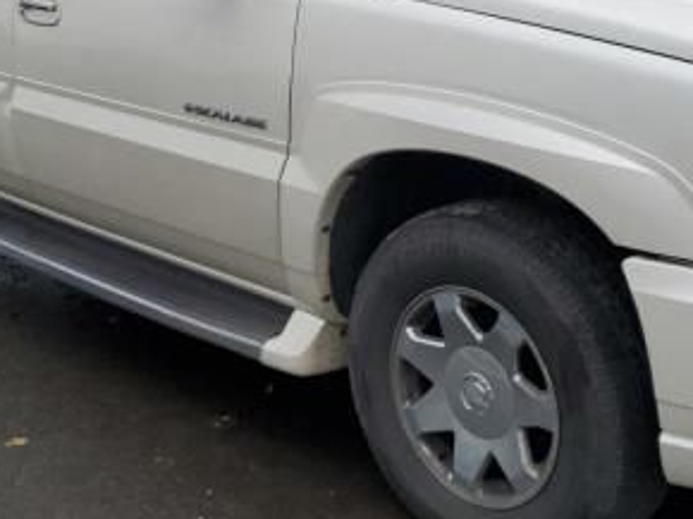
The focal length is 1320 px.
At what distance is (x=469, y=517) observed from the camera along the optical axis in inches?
123

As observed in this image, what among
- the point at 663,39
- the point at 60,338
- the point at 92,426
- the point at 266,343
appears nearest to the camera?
the point at 663,39

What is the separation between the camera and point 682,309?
2549mm

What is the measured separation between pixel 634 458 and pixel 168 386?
2.01 metres

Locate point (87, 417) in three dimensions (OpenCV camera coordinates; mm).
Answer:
(-796, 484, 4174)

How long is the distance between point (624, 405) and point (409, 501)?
2.48 ft

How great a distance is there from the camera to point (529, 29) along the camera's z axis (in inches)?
109

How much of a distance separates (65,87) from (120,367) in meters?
1.06

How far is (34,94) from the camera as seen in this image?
164 inches

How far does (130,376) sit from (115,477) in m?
0.78

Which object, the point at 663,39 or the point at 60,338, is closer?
the point at 663,39

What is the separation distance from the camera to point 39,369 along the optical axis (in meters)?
4.59

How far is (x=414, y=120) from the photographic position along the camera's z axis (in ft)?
9.67

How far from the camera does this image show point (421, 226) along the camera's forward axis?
3071 mm

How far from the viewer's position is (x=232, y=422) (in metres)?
4.12

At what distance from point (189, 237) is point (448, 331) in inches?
38.2

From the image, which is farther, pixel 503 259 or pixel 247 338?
pixel 247 338

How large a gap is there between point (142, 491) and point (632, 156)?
176 cm

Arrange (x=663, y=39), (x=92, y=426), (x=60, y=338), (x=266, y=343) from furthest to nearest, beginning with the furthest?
(x=60, y=338) > (x=92, y=426) > (x=266, y=343) > (x=663, y=39)

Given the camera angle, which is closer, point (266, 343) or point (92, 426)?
point (266, 343)

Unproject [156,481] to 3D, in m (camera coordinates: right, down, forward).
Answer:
(-0.52, 0.61, 3.72)

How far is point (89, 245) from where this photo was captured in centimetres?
425

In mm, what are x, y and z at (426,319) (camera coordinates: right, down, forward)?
(192, 142, 3150)
